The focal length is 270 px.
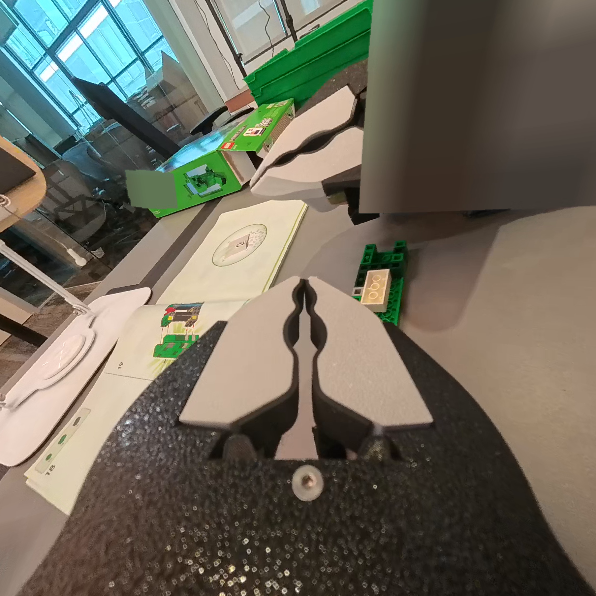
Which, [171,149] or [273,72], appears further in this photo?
[171,149]

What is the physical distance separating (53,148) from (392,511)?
633.4 centimetres

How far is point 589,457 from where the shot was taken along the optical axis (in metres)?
0.103

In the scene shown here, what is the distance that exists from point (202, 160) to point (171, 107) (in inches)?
163.48

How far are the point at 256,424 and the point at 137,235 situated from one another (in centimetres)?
347.1

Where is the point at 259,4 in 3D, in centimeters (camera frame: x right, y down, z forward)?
(-44.7, -351.6, 318.3)

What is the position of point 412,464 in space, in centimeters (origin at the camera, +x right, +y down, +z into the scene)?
(2.4, 3.5, 5.5)

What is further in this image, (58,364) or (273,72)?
(273,72)

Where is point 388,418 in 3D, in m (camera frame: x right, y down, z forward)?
(0.022, 0.029, 0.064)

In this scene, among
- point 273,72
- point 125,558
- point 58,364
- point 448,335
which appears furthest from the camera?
point 273,72

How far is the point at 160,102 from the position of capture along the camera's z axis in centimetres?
356.3

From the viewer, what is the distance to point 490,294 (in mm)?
164

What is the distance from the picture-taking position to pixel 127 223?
3.085m

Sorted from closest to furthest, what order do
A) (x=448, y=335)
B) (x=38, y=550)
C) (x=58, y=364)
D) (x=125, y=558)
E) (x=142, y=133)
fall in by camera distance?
(x=125, y=558), (x=448, y=335), (x=38, y=550), (x=58, y=364), (x=142, y=133)

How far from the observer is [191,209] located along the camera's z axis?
0.567 metres

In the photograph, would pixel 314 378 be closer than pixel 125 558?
No

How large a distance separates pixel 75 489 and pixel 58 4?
624.9 cm

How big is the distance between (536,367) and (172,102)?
4671 mm

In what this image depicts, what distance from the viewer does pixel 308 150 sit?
0.186 metres

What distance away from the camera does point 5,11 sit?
3902 millimetres

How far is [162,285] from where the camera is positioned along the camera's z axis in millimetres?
385

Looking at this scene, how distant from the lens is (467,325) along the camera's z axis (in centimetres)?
15.8

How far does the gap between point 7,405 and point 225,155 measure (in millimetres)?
453
